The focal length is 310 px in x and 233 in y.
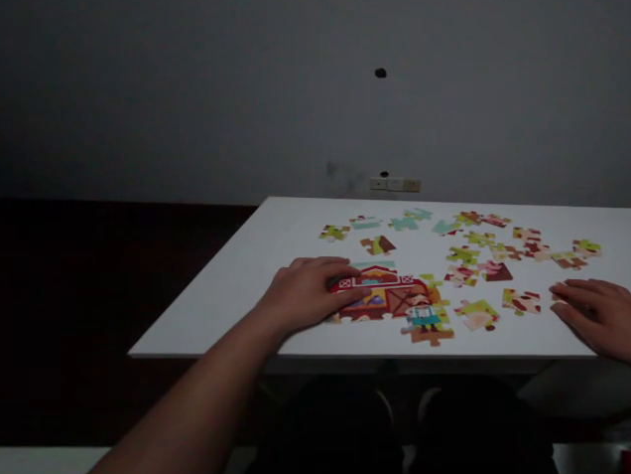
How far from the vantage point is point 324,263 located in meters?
0.449

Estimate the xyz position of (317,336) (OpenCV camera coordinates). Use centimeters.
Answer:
(0.4, 16.0, 38.8)

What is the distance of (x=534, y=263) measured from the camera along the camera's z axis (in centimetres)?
42.3

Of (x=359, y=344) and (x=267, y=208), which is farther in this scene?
(x=267, y=208)

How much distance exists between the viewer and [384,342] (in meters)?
0.360

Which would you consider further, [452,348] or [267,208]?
[267,208]

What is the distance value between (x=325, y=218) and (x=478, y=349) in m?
0.416

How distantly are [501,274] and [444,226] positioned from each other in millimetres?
179

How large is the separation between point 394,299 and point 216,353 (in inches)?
8.34

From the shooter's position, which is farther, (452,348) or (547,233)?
(547,233)

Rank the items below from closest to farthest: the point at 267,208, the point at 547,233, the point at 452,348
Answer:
the point at 452,348, the point at 547,233, the point at 267,208

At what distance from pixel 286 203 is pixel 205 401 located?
0.488 m

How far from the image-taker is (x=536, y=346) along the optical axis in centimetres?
30.6

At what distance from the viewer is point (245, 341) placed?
354 mm

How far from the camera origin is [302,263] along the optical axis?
455 mm

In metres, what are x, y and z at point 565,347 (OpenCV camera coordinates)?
(0.296, 0.181, 0.295)

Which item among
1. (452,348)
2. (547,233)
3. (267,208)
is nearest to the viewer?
(452,348)

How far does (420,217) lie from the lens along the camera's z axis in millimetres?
589

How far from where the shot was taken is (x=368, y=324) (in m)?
0.389

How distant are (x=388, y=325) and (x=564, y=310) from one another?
24.0 centimetres

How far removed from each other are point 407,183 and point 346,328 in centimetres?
127.8

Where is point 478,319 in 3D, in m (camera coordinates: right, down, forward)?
(0.207, 0.144, 0.355)

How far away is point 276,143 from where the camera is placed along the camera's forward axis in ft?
4.605
